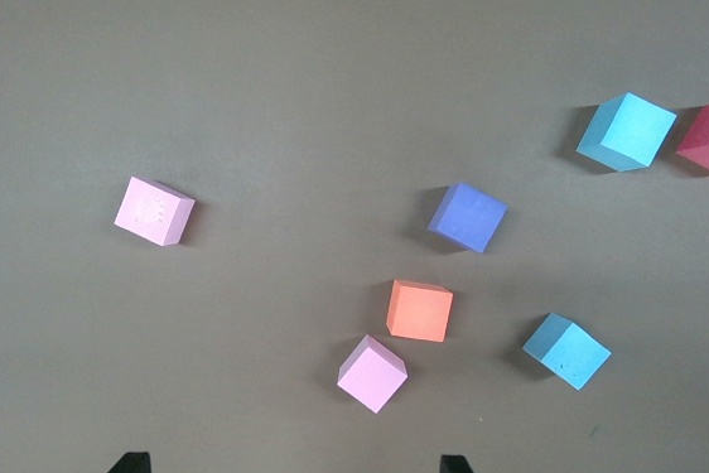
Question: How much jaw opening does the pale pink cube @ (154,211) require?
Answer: 0.074 metres

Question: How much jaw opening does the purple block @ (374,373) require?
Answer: 0.067 metres

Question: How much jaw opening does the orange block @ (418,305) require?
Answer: 0.071 metres

